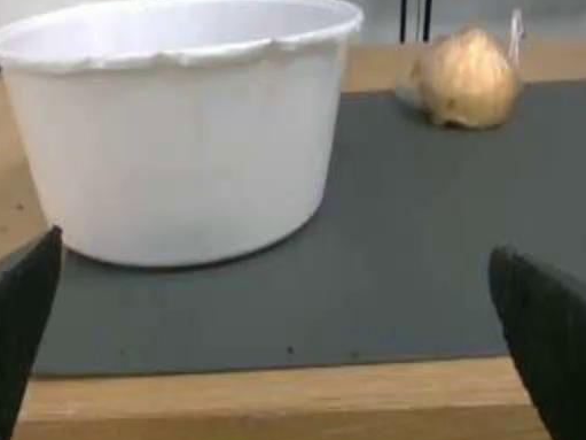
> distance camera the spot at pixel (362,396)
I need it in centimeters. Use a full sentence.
Relative to the camera, the spot at pixel (362,396) sits at a depth of 23.2 centimeters.
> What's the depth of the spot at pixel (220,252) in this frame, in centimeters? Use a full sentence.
The spot at pixel (220,252) has a depth from the camera of 30.4 centimeters.
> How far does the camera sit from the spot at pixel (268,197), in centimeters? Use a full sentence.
Seen from the camera, the spot at pixel (268,197) lies at a depth of 30.6 centimeters.
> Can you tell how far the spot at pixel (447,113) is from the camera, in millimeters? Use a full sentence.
Measured from the camera, the spot at pixel (447,113) is 499 millimeters away.
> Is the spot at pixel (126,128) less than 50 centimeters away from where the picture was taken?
Yes.
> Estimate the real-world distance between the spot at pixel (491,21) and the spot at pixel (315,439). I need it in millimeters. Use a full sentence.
A straight line from the spot at pixel (491,21) to the spot at pixel (315,439) would be 3166 millimeters long.
